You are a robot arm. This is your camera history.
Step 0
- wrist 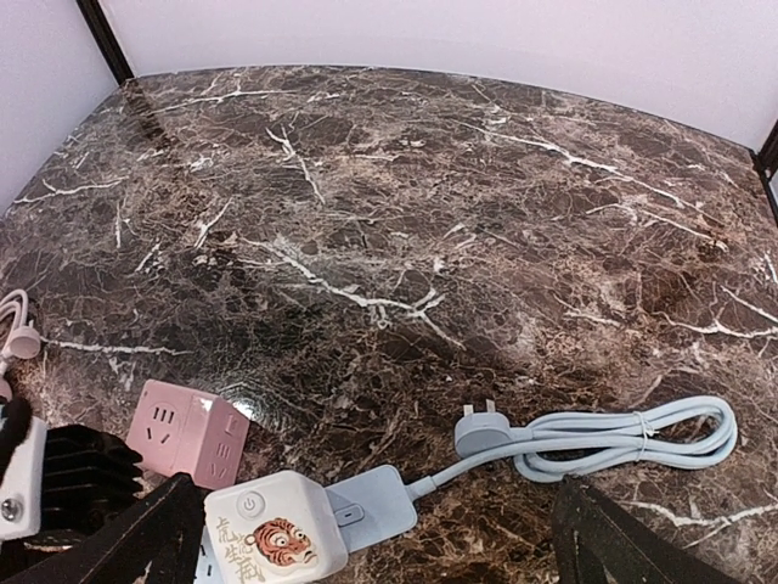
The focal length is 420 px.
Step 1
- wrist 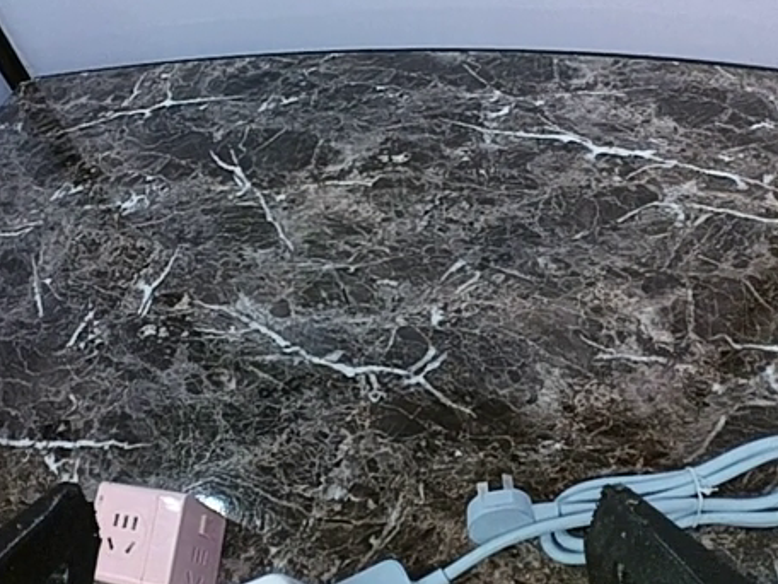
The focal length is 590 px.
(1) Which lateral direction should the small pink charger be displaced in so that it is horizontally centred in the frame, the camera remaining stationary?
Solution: right
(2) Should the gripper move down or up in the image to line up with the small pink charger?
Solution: down
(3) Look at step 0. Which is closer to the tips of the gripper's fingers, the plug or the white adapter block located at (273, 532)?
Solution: white adapter block
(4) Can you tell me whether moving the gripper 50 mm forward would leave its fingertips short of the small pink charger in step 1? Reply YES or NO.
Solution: YES.
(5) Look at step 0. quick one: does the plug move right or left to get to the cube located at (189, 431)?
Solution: left
